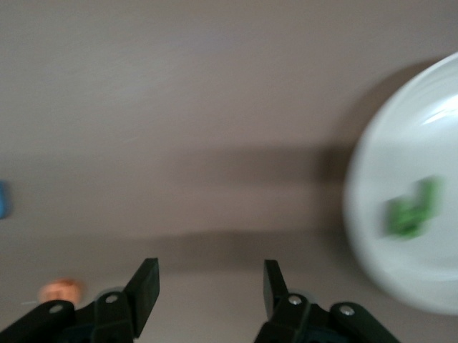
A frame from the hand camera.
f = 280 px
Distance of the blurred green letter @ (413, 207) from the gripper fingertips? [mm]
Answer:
About 168 millimetres straight-line.
